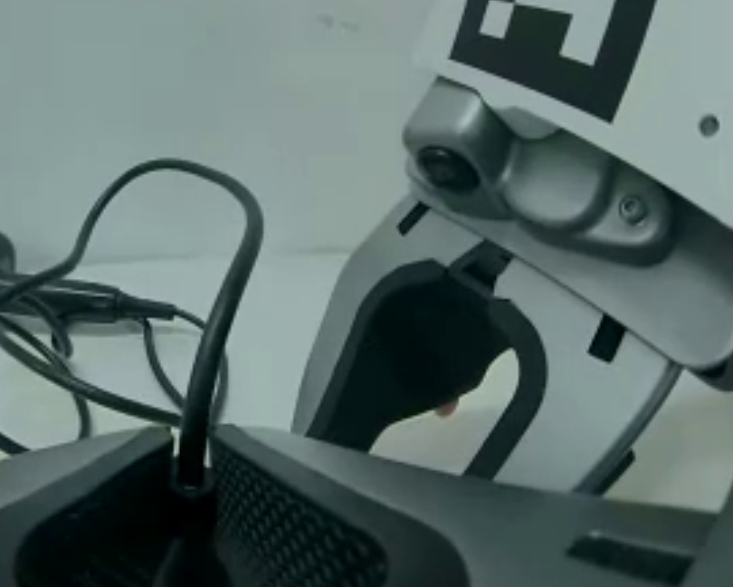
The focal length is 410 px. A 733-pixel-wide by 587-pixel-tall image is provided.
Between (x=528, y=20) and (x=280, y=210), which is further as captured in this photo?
(x=280, y=210)

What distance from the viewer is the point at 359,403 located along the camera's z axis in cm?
16.2

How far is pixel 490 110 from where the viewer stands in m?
0.10

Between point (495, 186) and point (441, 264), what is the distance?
3.7 cm

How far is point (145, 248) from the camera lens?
437mm

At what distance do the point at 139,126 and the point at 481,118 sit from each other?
428 mm

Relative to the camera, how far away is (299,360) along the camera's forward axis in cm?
30.4

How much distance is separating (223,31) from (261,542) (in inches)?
19.98

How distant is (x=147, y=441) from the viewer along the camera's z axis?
92 mm

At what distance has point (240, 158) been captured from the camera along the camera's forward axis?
0.47 meters

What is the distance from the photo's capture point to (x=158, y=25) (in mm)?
364

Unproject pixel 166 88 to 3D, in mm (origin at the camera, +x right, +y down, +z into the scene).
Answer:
(-215, -238, 394)

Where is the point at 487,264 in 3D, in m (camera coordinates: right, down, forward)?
(0.036, -0.008, 0.130)

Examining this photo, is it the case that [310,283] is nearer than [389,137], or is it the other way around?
[310,283]

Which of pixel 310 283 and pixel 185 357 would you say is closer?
pixel 185 357

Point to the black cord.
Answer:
(237, 273)

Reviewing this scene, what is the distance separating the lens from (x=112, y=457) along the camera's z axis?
8.1 cm

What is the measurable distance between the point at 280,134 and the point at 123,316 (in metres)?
0.32
